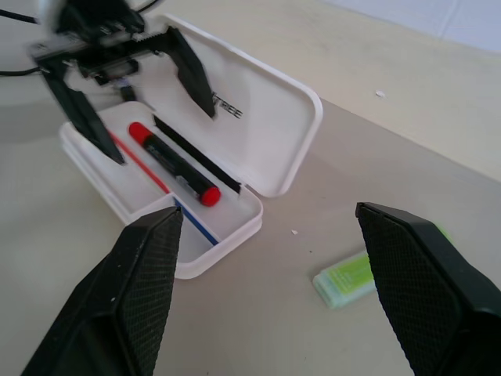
[INFO] the red marker physical width: 1.7 centimeters
[INFO] camera-to-green highlighter distance: 21.3 centimeters
[INFO] the red marker depth estimate: 24.3 centimeters
